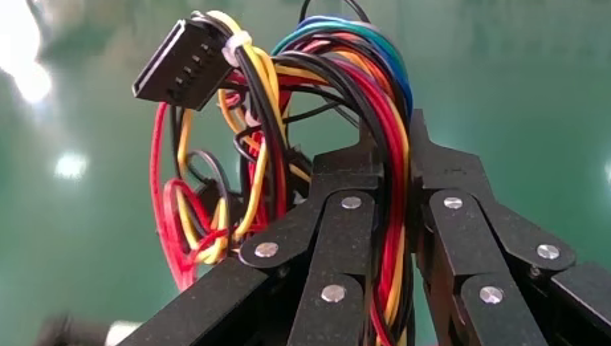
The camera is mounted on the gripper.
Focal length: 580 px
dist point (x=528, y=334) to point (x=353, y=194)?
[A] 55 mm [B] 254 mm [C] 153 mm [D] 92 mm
[A] 55 mm
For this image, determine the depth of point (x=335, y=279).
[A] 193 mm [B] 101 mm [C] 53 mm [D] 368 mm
[B] 101 mm
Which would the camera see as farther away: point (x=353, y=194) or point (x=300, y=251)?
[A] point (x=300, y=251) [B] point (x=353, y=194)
[B] point (x=353, y=194)
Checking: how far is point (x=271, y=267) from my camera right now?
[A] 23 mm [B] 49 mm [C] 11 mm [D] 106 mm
[D] 106 mm
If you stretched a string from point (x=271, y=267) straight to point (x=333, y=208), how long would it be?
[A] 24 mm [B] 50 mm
[A] 24 mm
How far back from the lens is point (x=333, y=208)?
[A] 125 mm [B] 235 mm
[A] 125 mm
